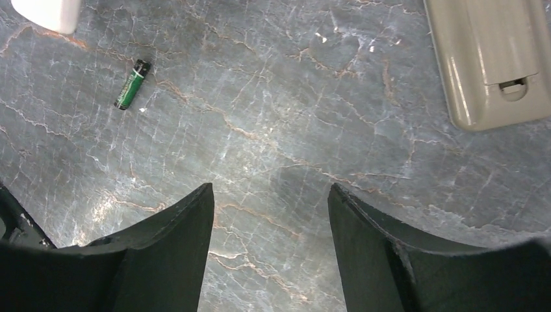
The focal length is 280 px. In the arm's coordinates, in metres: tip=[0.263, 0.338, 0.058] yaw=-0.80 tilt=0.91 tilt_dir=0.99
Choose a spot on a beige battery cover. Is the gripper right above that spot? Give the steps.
Beige battery cover: at (494, 65)
Going straight down, the gripper lands at: (290, 180)
Offset right in the picture ≈ 0.112 m
Offset up in the picture ≈ 0.063 m
Picture right, in the arm's axes = (cos(yaw), sin(yaw)) = (cos(-0.80), sin(-0.80)) = (0.697, -0.717)
Picture up, in the arm's axes = (-sin(yaw), cos(yaw)) = (0.717, 0.697)
Move = offset right · picture right + offset up · picture up = 0.112 · (0.697, -0.717) + 0.063 · (0.717, 0.697) = (0.123, -0.036) m
Target = tip + move = (0.263, 0.338) + (0.123, -0.036) = (0.386, 0.302) m
Length of the move = √(0.123² + (-0.036)²) = 0.128 m
Lined up (within 0.02 m)? 0.128 ≥ 0.02, so no
